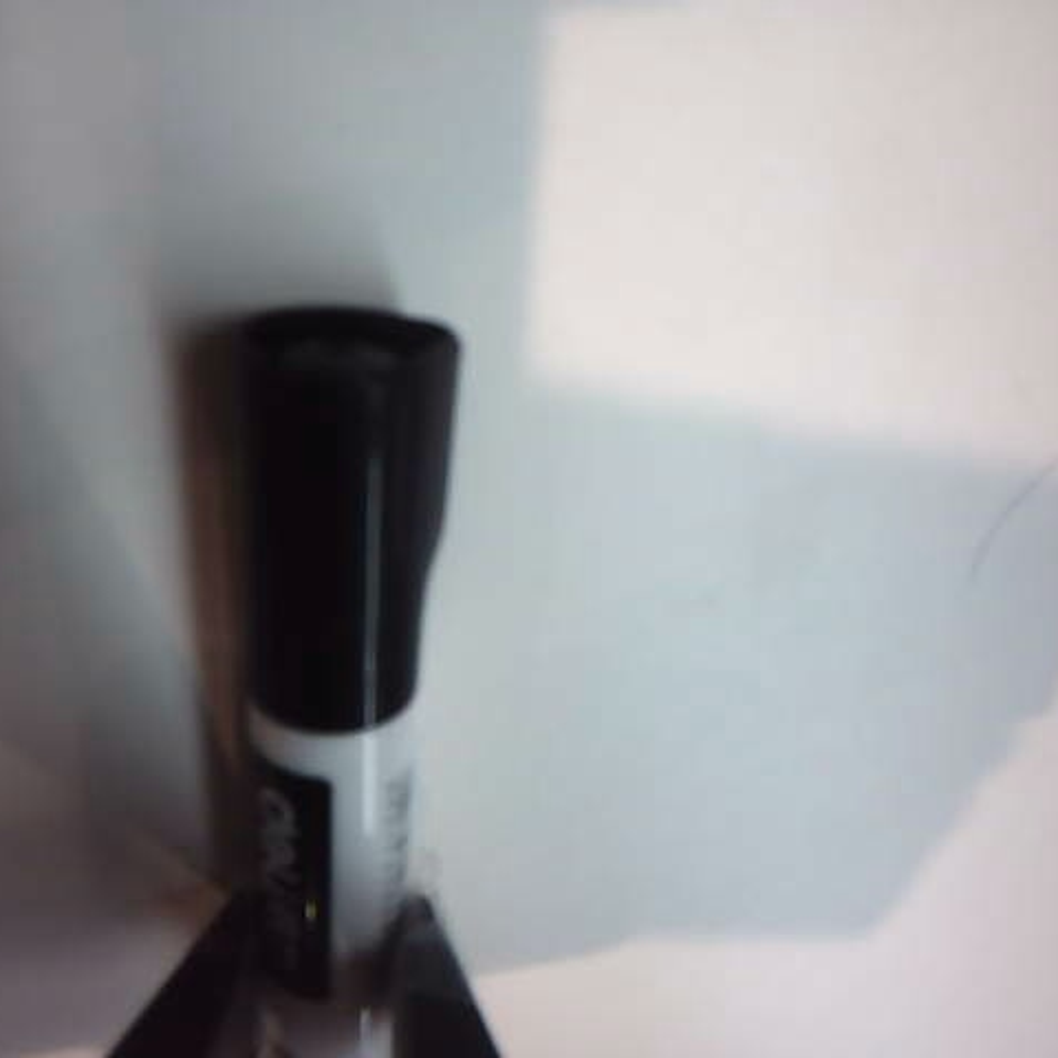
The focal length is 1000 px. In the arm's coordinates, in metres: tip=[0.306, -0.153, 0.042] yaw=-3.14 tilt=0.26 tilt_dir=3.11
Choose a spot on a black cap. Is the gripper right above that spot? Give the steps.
Black cap: pixel (351, 386)
Spot straight below the gripper: (328, 932)
Error right in the image ≈ 0.003 m
Error up in the image ≈ 0.055 m
Image right, in the arm's axes = (cos(yaw), sin(yaw)) = (cos(-3.14), sin(-3.14)) = (-1.000, -0.002)
Image up, in the arm's axes = (-sin(yaw), cos(yaw)) = (0.002, -1.000)
Move = error right · image right + error up · image up = 0.003 · (-1.000, -0.002) + 0.055 · (0.002, -1.000) = (-0.003, -0.055) m
Goal = tip + move = (0.306, -0.153) + (-0.003, -0.055) = (0.303, -0.208) m
Length of the move = √((-0.003)² + (-0.055)²) = 0.055 m
Lined up (within 0.02 m)? 0.055 ≥ 0.02, so no
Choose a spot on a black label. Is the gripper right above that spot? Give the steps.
Black label: pixel (292, 803)
Spot straight below the gripper: (328, 932)
Error right in the image ≈ -0.003 m
Error up in the image ≈ 0.018 m
Image right, in the arm's axes = (cos(yaw), sin(yaw)) = (cos(-3.14), sin(-3.14)) = (-1.000, -0.002)
Image up, in the arm's axes = (-sin(yaw), cos(yaw)) = (0.002, -1.000)
Move = error right · image right + error up · image up = -0.003 · (-1.000, -0.002) + 0.018 · (0.002, -1.000) = (0.003, -0.018) m
Goal = tip + move = (0.306, -0.153) + (0.003, -0.018) = (0.309, -0.171) m
Length of the move = √(0.003² + (-0.018)²) = 0.018 m
Lined up (within 0.02 m)? 0.018 < 0.02, so yes
